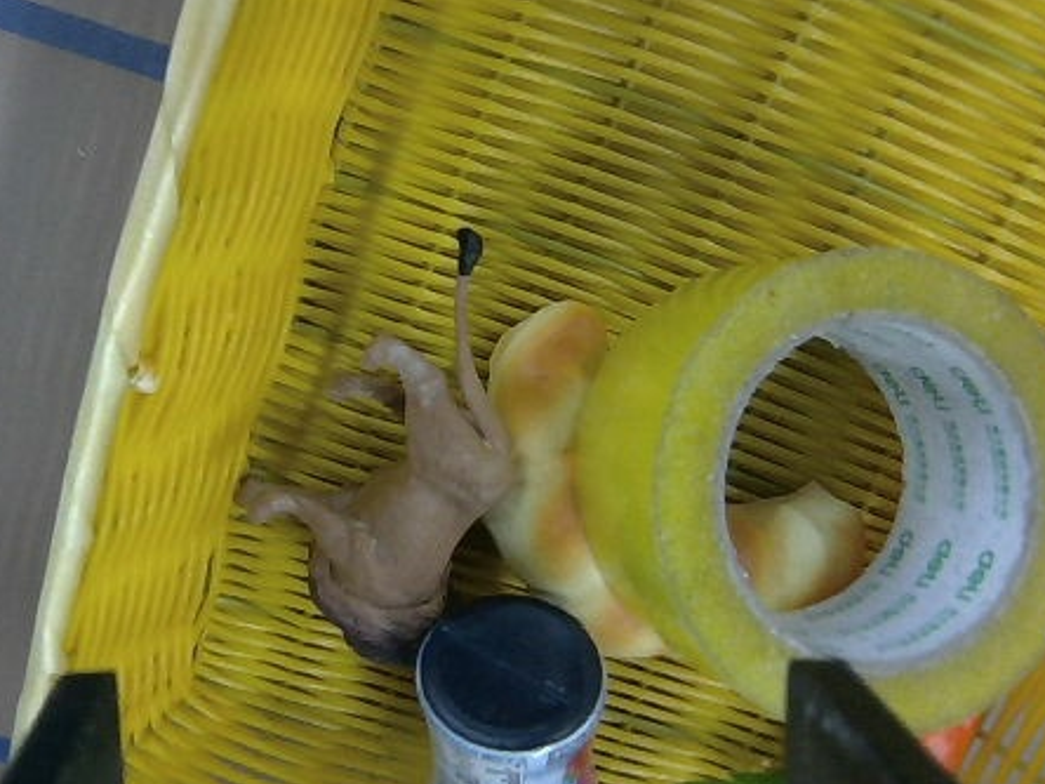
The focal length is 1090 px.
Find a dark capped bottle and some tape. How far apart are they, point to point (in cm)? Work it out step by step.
Dark capped bottle: pixel (509, 719), depth: about 27.0 cm
Tape: pixel (655, 436), depth: about 24.8 cm
Gap in the image plane: about 7.9 cm
Depth gap = 27.0 - 24.8 = 2.2 cm
Total distance = sqrt(gap in the image plane^2 + depth gap^2) = sqrt(7.9^2 + 2.2^2) = 8.2 cm
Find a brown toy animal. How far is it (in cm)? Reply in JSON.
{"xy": [408, 519], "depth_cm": 28.4}
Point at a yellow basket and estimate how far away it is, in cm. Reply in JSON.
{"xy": [196, 201], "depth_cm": 24.9}
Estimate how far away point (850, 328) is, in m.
0.266
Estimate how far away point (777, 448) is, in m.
0.321
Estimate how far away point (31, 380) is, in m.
0.333
